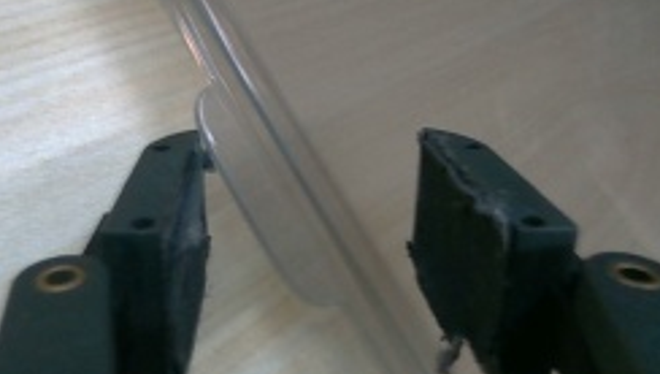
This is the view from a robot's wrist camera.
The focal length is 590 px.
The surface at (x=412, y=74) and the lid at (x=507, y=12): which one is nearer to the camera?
The surface at (x=412, y=74).
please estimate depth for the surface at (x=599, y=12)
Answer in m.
Approximately 0.234 meters.
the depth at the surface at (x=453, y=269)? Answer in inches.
Approximately 3.3 inches.
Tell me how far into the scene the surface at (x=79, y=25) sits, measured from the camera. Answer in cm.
Approximately 11.1 centimeters.
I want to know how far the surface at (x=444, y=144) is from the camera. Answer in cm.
Approximately 9.3 centimeters.
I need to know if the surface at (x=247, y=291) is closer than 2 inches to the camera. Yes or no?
No.
